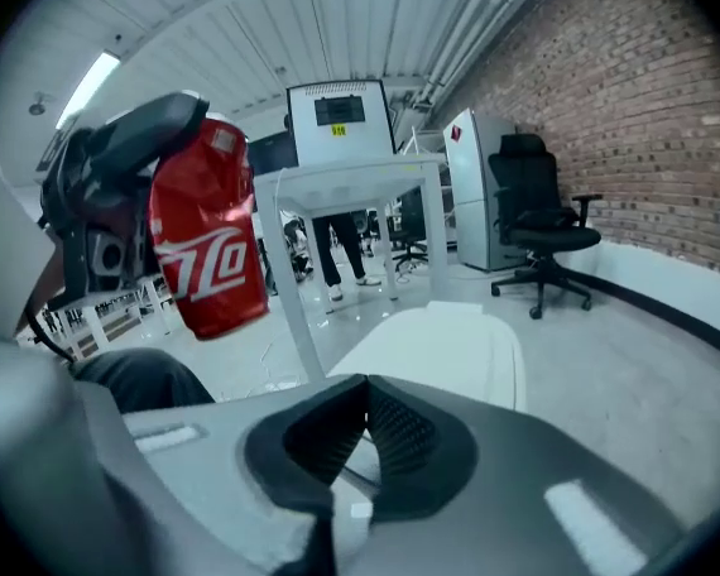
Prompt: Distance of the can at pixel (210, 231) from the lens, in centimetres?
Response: 9.0

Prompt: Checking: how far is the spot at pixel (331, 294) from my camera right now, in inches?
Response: 66.2

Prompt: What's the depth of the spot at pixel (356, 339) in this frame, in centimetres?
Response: 103.2

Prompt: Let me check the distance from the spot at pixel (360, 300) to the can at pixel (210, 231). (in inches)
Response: 58.5

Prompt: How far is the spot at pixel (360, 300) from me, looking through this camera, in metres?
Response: 1.568

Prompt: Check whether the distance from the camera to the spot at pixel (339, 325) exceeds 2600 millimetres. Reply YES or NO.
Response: NO

